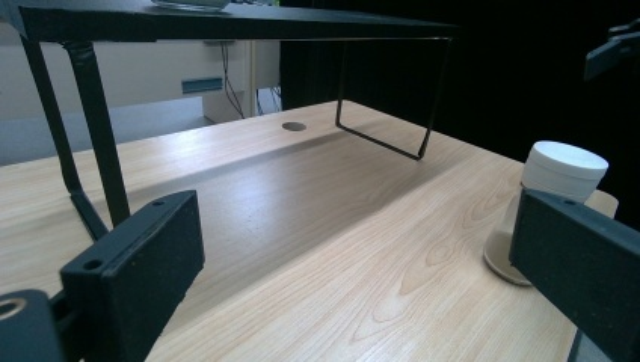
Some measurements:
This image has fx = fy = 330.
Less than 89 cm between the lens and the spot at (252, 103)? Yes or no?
no
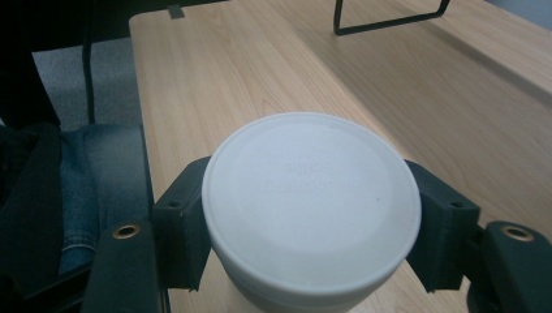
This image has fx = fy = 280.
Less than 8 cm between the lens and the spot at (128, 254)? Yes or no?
yes
